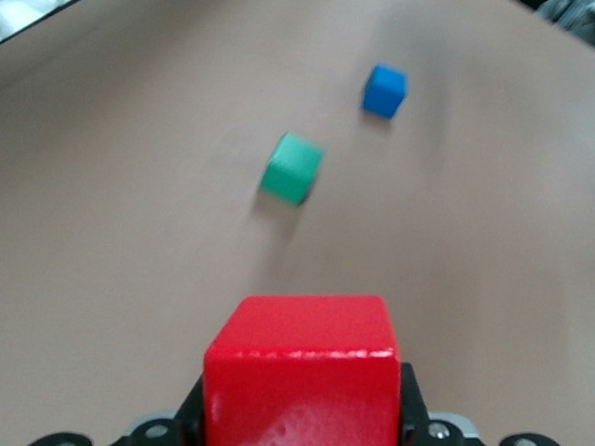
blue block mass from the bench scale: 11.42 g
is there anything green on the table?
Yes, there's a green block on it.
Tell me how far it is between the red block at (302, 398) and point (98, 391). Answer in metres. A rough figure will do. Answer in JSON.
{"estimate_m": 0.30}
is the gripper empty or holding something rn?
holding something
How far is the red block at (302, 398) from where the picture was taken? Answer in metres. A rough figure will do. Answer in JSON.
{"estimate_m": 0.13}
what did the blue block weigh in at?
The blue block weighed 11.42 g.
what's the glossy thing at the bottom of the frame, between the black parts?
It's a red block.
